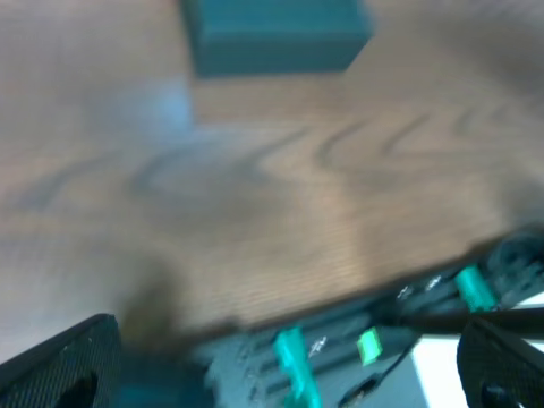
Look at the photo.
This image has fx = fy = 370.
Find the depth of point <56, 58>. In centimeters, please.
39.2 cm or so.
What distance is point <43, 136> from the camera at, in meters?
Close to 0.365 m.
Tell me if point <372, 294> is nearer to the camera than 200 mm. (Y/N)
N
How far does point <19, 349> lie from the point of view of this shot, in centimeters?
30.8 cm from the camera.
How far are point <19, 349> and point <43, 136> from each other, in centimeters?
That's roughly 19.4 cm.
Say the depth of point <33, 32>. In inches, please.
The camera is 15.6 in from point <33, 32>.
